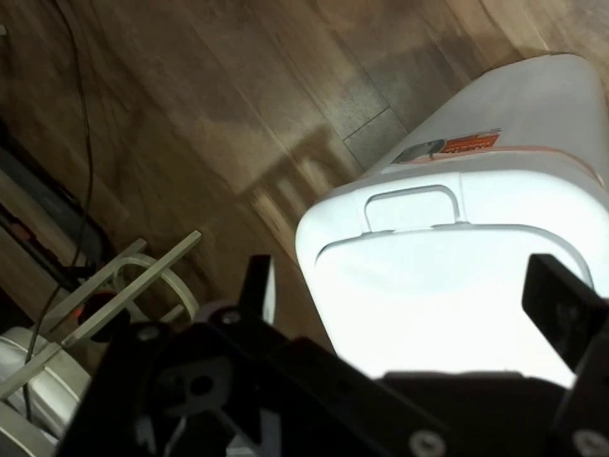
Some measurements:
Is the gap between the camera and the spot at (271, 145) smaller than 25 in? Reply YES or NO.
NO
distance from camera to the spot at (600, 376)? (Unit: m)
The depth is 0.087 m.
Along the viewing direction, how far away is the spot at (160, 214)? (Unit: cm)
Close to 169.9 cm.
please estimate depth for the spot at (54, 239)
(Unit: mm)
The depth is 2225 mm.
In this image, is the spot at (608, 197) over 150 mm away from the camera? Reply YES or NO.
YES
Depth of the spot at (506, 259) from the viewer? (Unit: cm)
Around 38.1 cm.
